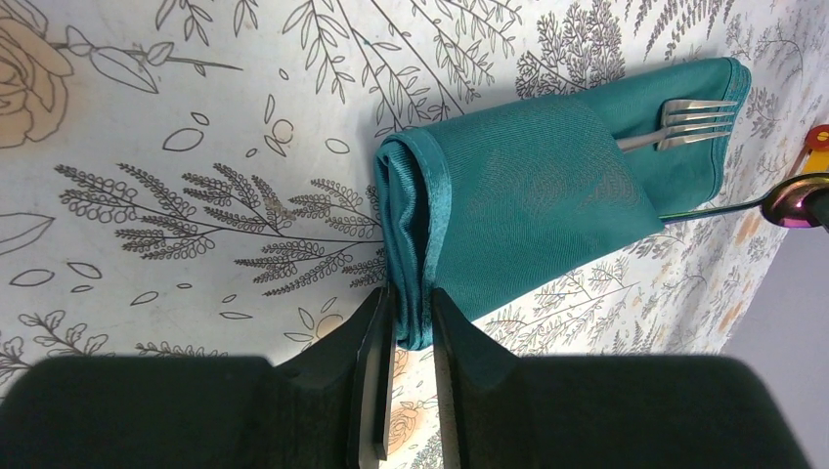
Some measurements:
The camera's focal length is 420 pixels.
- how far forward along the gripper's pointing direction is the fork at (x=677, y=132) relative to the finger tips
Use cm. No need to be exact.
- That'd be 11cm.
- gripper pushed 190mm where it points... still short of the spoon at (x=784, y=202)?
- no
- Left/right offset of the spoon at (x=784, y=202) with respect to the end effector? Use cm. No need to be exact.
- Just about 23cm right.
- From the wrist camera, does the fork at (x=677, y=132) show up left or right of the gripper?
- Confirmed: right.
